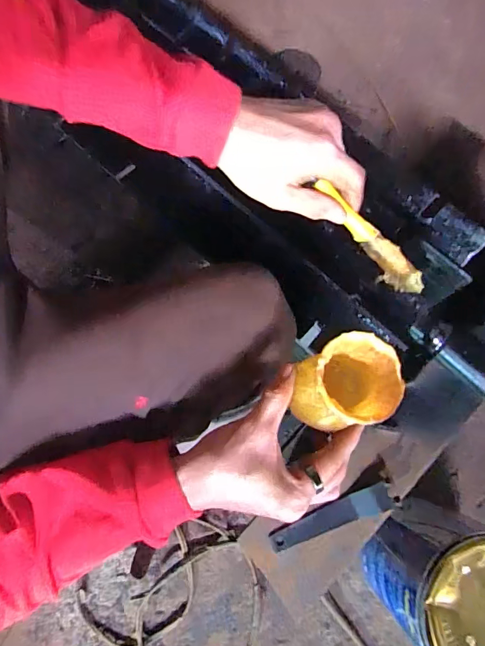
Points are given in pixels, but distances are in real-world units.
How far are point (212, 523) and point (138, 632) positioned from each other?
18.1cm

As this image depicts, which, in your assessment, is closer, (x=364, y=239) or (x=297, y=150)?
(x=297, y=150)

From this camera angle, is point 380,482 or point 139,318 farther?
point 380,482

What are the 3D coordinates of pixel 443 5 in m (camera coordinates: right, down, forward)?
(0.420, -0.662, 0.858)

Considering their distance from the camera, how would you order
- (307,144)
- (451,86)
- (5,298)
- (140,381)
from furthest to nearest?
(451,86)
(5,298)
(140,381)
(307,144)

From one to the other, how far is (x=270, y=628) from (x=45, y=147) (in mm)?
872

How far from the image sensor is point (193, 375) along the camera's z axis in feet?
1.112

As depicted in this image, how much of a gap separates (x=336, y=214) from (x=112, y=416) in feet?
0.781

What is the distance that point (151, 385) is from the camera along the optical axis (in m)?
0.332

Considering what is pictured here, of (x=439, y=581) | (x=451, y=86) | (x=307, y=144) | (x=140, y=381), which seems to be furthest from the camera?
(x=451, y=86)

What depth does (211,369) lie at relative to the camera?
34.3 centimetres

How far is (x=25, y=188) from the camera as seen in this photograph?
0.721m

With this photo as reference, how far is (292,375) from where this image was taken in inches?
12.06

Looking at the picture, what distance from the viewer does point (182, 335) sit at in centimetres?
34.0

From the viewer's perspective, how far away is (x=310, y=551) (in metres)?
0.426

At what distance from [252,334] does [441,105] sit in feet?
2.404

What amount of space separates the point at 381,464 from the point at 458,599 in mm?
159

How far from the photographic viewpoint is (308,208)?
12.58 inches

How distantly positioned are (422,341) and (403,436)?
0.106 m

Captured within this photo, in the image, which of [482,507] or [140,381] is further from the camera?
[482,507]

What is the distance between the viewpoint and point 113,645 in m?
0.586

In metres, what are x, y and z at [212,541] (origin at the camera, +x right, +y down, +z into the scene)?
(-0.044, 0.320, 0.602)

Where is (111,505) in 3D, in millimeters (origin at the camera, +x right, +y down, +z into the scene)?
(-91, 127, 287)
